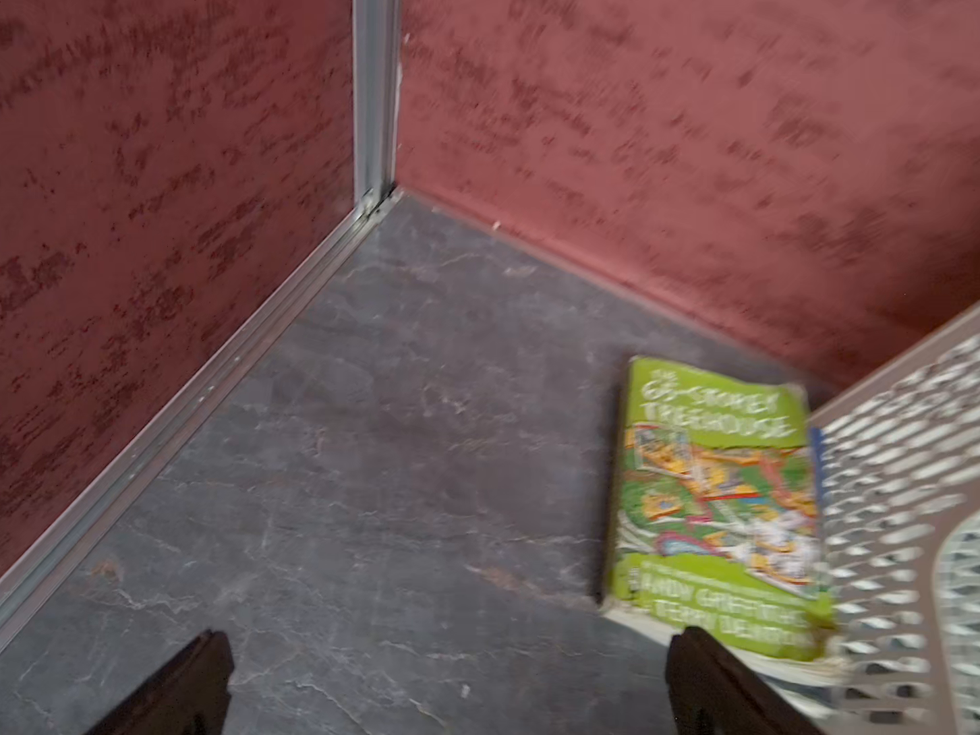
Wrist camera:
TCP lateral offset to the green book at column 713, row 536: 7 inches to the right.
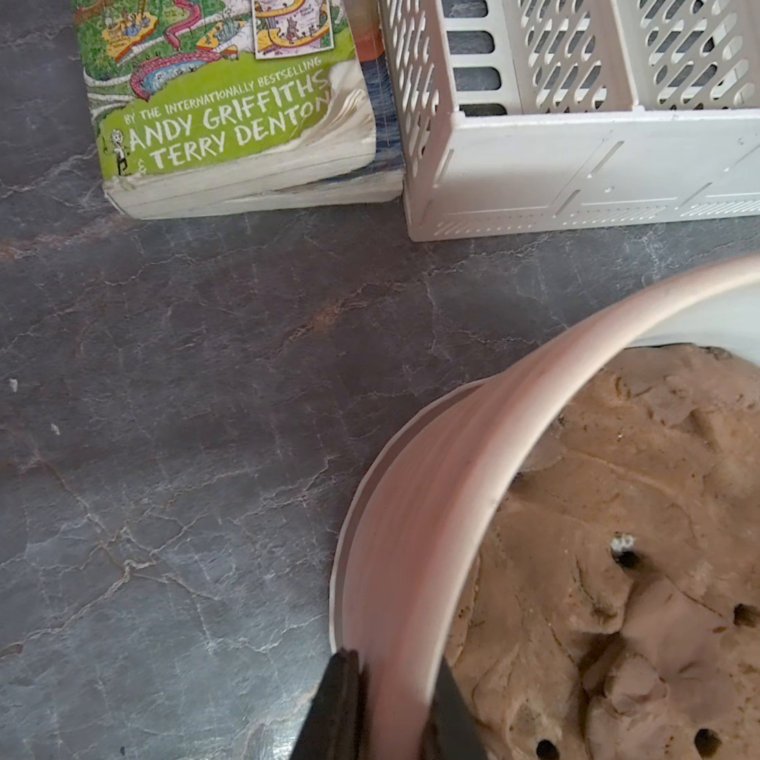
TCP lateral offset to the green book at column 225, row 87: 3 inches to the left.
